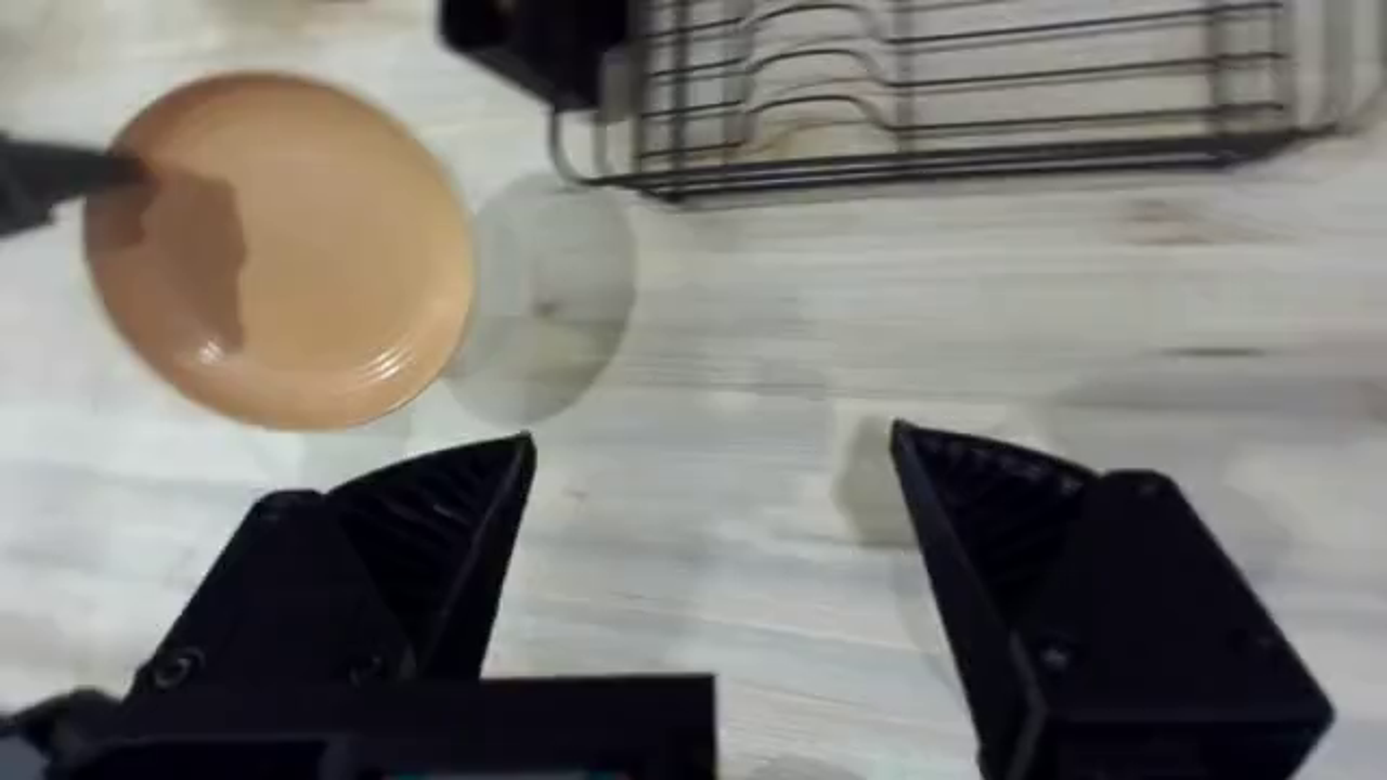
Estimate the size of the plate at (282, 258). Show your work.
Real size ~ 18.7 cm
Edges: (135, 186), (459, 330)
Size in the image = sqrt((459 - 135)**2 + (330 - 186)**2) = 355 px
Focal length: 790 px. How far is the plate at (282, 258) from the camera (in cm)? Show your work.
Depth = focal length * real size / size in the image = 790 * 18.7 / 355 = 41.6 cm
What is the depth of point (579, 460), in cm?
54.1
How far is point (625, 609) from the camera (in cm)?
52.1
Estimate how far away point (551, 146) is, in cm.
55.6
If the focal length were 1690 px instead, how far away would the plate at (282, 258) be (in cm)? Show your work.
Depth = focal length * real size / size in the image = 1690 * 18.7 / 355 = 89.0 cm
